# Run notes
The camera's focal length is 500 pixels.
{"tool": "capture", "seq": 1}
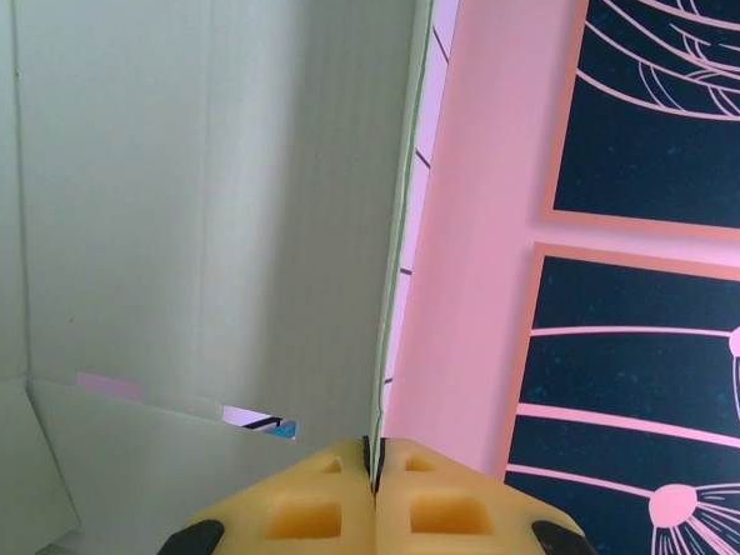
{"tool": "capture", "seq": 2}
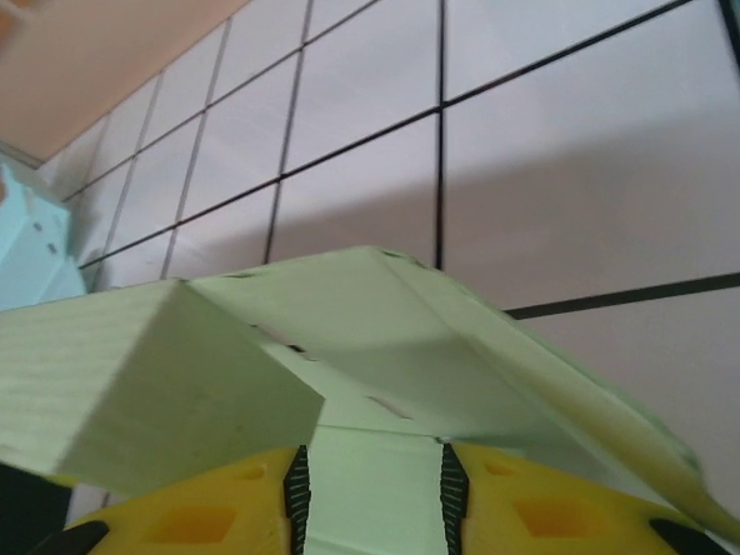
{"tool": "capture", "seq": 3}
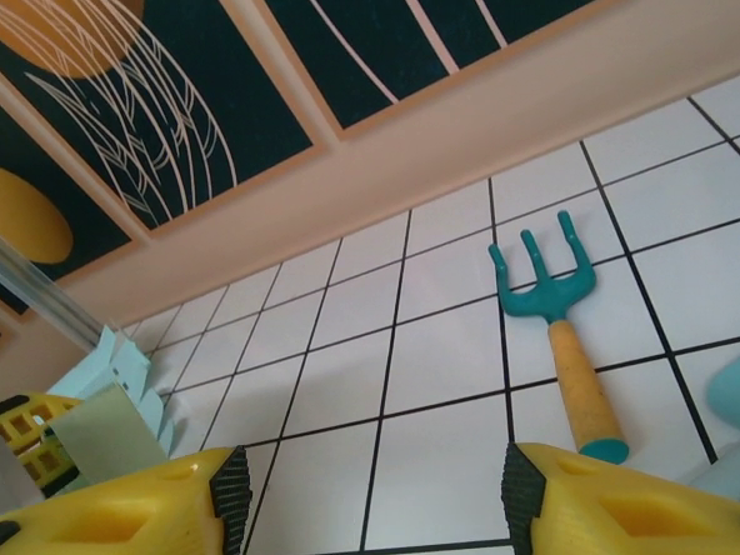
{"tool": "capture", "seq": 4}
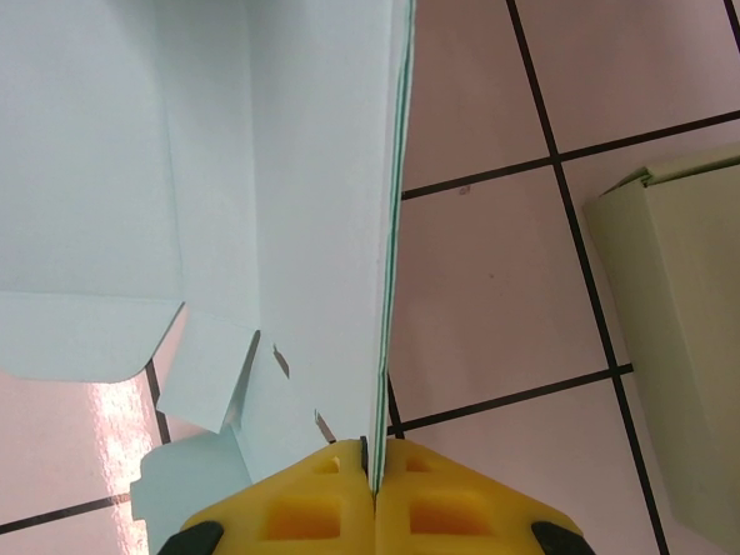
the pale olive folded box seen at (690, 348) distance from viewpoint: 181 mm
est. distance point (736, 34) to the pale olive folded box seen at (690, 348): 159 mm
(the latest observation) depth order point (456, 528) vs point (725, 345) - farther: point (725, 345)
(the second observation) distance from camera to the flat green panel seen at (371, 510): 161 mm
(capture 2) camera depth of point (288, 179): 265 mm
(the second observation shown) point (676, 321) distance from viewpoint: 129 mm
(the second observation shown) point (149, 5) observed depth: 449 mm
